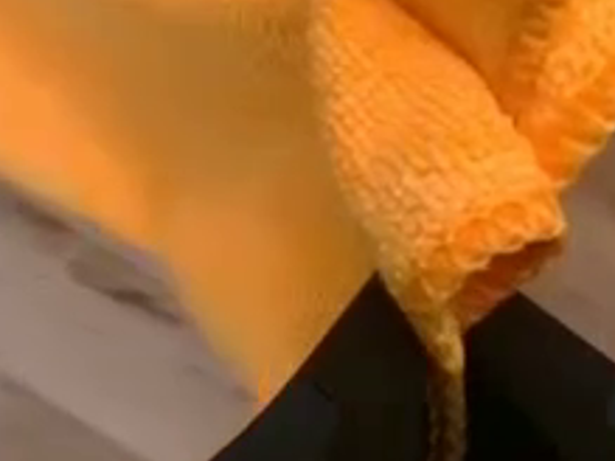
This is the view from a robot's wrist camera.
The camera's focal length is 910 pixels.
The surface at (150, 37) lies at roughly 6.1 inches from the camera.
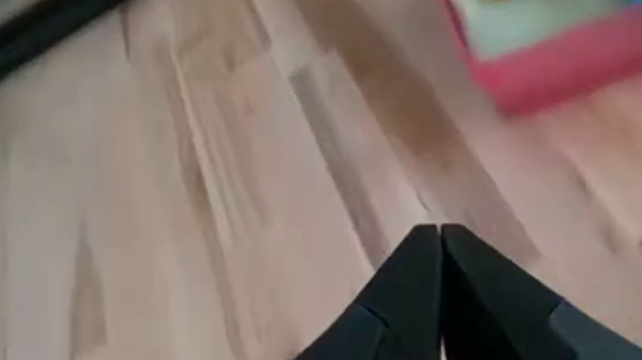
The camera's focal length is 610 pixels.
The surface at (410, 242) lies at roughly 3.8 inches from the camera.
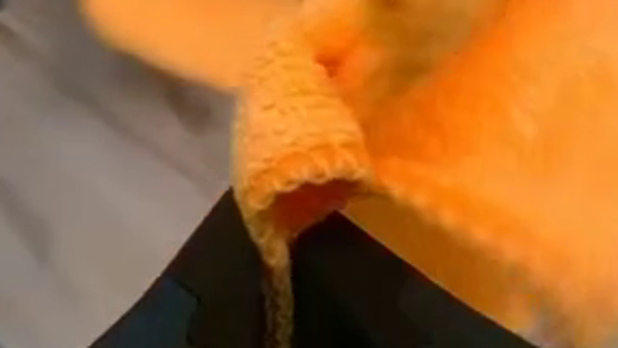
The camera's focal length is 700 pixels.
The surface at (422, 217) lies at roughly 4.2 inches from the camera.
